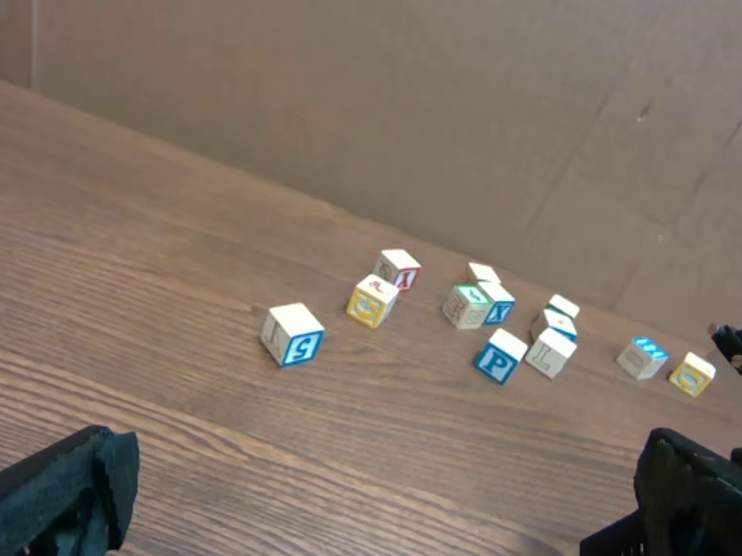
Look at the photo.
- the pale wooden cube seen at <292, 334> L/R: Left
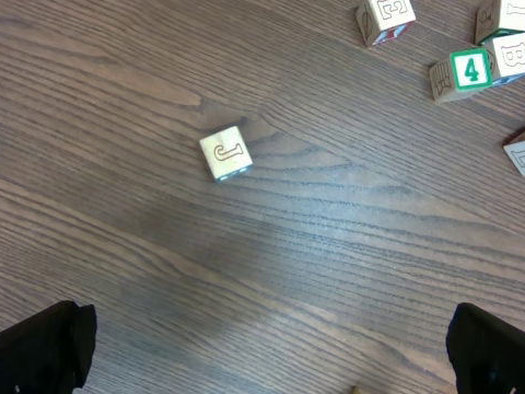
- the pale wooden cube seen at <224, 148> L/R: Left
